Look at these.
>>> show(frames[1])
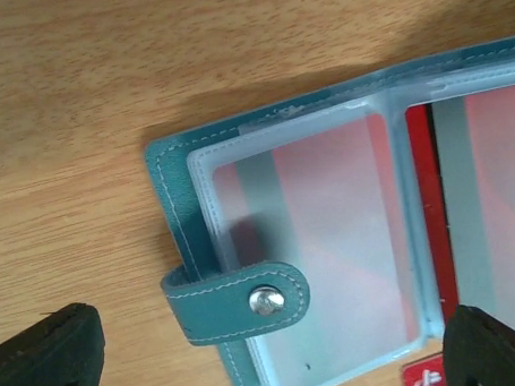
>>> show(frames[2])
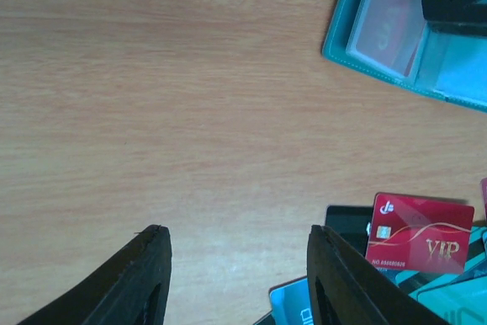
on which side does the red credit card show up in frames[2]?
right
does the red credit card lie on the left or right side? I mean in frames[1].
right
